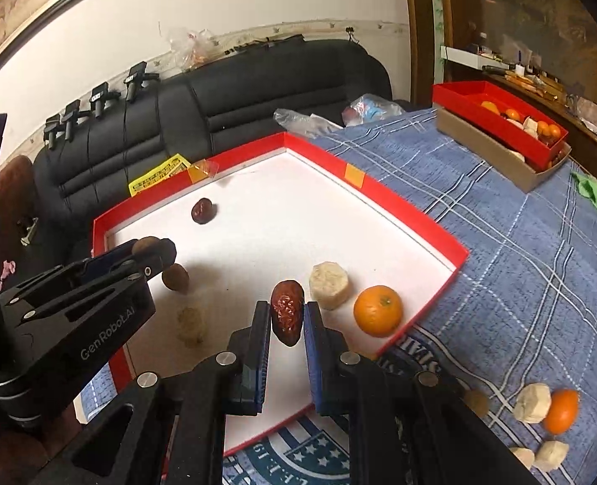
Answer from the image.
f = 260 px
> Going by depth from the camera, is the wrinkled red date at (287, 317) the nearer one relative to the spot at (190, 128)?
yes
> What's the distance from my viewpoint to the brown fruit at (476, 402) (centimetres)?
~10.5 centimeters
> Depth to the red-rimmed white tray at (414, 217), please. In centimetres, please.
~20.7 centimeters
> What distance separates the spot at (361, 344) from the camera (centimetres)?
~15.5 centimeters
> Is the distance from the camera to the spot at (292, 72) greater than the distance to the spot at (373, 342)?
yes
